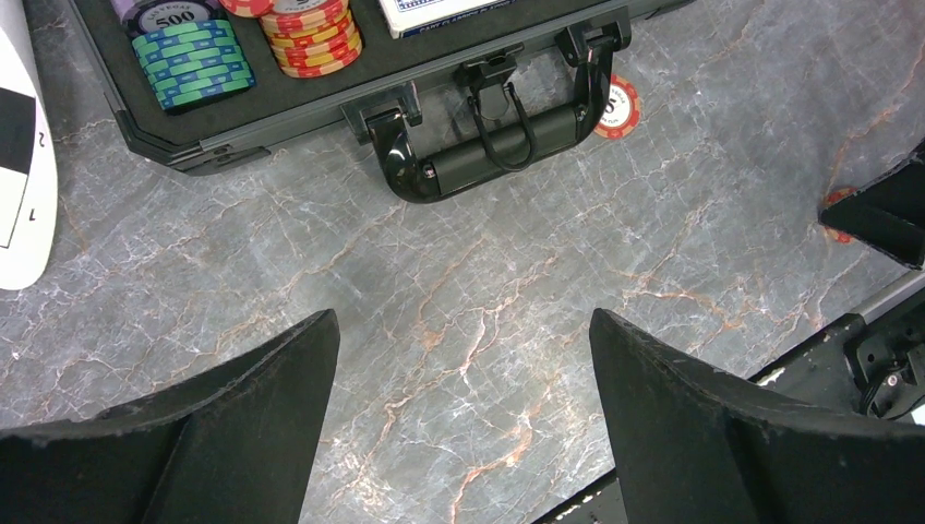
Measured from the camera, the case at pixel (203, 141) is twenty centimetres away.
The lateral shift required before the jaws line up with the case is eleven centimetres left.
